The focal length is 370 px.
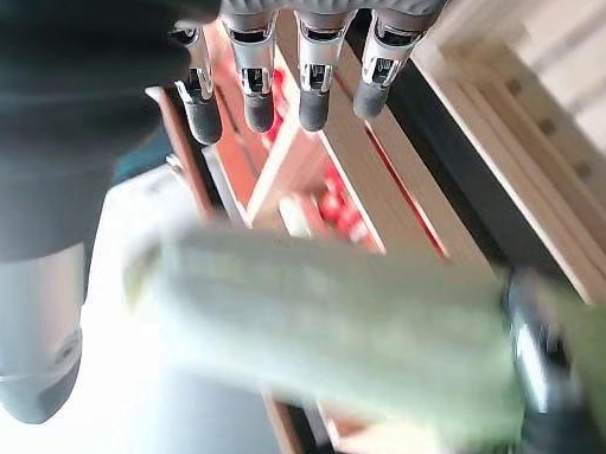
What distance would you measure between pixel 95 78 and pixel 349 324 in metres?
0.131

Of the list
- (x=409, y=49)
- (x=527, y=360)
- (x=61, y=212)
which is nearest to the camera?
(x=61, y=212)

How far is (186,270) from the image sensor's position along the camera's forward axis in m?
0.138

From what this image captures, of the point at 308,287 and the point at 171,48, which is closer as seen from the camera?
the point at 171,48

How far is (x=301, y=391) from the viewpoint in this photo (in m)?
0.142

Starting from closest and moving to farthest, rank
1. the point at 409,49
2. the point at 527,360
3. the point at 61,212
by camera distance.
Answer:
the point at 61,212, the point at 409,49, the point at 527,360

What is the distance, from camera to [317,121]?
170 millimetres

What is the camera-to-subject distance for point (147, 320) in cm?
13.6

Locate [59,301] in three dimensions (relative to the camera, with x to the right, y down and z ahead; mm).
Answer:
(-46, 14, 71)

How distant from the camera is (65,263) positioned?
0.068 m

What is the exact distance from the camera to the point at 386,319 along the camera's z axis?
16.9cm

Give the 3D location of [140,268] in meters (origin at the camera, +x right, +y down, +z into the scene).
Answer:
(-0.060, 0.015, 0.139)

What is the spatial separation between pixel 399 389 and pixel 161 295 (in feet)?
0.366

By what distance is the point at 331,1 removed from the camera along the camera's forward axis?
0.081 metres

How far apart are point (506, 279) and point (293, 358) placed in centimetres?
11.3

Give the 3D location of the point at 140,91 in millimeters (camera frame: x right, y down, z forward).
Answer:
(-27, -22, 62)

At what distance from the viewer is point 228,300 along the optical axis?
138 millimetres

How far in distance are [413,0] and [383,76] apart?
61 millimetres

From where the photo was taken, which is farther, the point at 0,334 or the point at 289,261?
the point at 289,261

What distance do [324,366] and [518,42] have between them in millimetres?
554

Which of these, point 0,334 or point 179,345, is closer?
point 0,334

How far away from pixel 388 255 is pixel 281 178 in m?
0.475

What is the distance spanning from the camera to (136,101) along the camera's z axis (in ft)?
0.205
